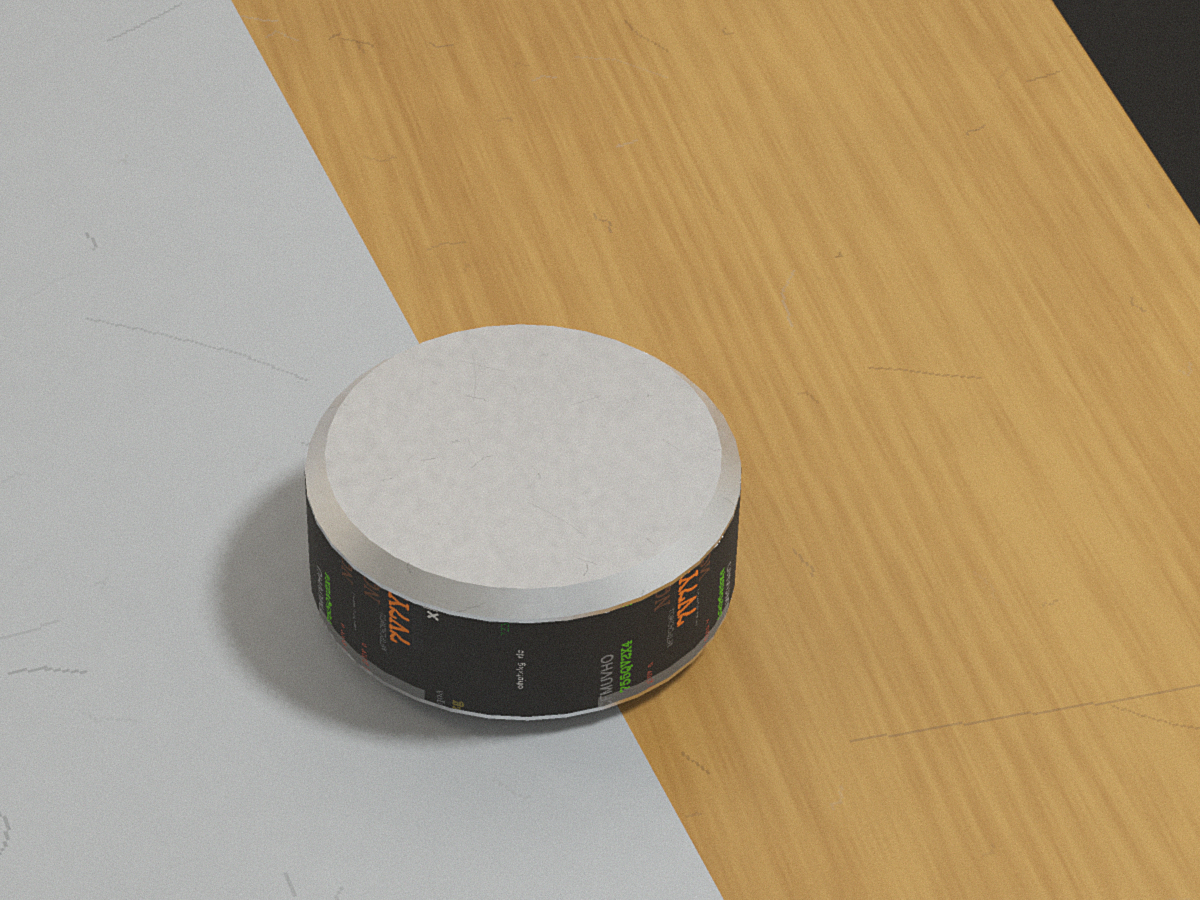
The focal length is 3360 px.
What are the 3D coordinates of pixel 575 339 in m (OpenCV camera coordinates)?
(-0.005, -0.022, 0.677)

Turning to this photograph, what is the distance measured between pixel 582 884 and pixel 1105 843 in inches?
3.86

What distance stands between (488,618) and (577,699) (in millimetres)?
28

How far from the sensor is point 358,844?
622 mm

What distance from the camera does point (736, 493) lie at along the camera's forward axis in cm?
64.9

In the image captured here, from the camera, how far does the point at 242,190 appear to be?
0.769m

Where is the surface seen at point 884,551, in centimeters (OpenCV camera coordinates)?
(5.8, 2.1, 68.4)

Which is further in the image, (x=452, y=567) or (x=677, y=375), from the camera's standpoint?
(x=677, y=375)

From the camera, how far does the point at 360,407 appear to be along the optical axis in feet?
2.166

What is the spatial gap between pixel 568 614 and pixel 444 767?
0.132ft

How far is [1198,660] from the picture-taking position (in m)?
0.662

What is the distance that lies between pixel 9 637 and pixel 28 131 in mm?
168

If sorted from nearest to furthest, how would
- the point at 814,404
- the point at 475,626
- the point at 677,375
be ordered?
the point at 475,626, the point at 677,375, the point at 814,404

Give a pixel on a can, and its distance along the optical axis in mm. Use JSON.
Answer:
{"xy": [522, 521], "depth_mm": 637}

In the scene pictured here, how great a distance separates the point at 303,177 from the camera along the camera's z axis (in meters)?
0.773

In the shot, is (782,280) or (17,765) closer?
(17,765)

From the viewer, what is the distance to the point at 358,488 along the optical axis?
25.30 inches

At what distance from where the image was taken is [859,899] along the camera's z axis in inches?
24.19
